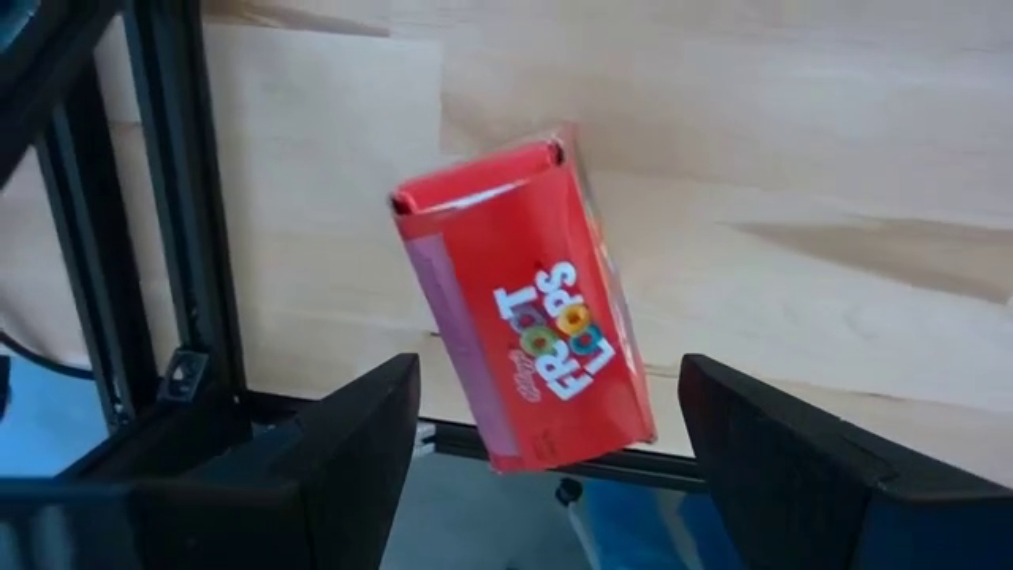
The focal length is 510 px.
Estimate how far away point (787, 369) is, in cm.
24.4
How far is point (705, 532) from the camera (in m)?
0.279
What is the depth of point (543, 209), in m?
0.103
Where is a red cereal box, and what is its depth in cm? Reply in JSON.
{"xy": [497, 224], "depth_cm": 10.4}
